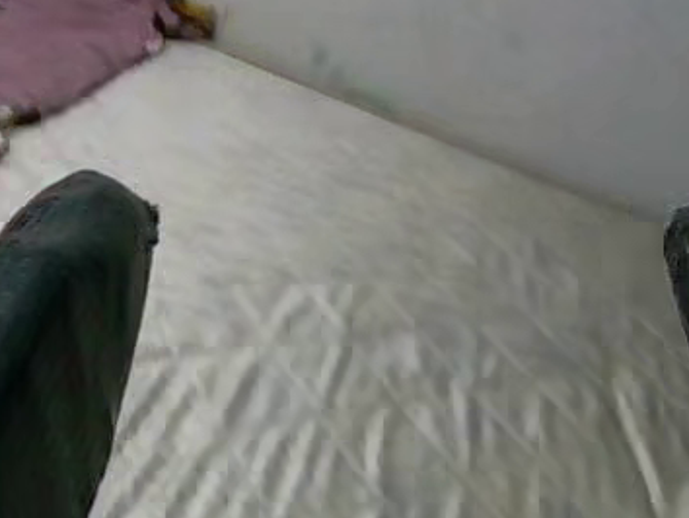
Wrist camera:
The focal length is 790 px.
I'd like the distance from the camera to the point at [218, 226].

Approximately 89.2 cm.

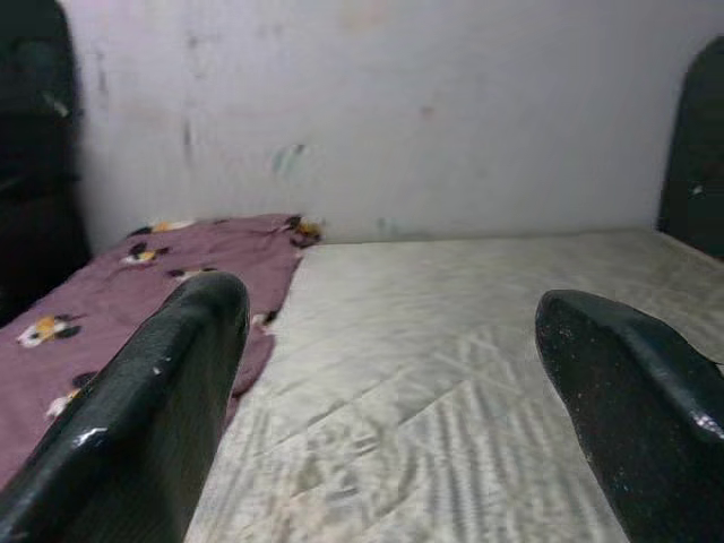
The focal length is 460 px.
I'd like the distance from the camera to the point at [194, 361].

Approximately 7.1 cm.

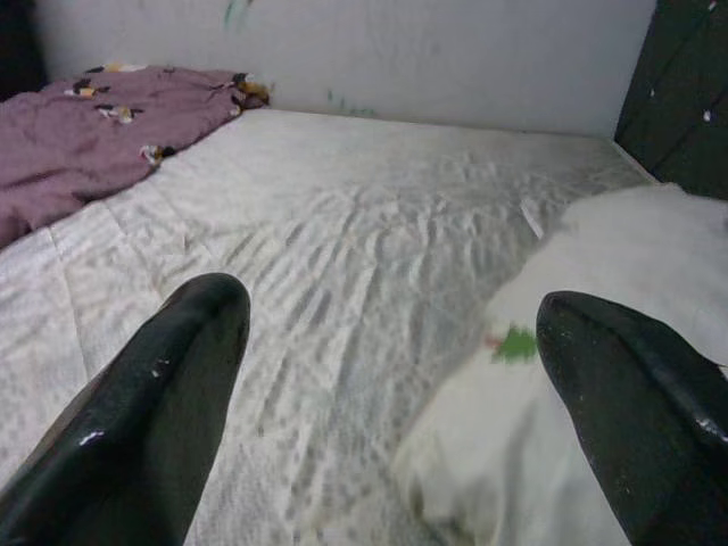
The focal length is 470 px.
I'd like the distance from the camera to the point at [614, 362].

Approximately 7.6 cm.

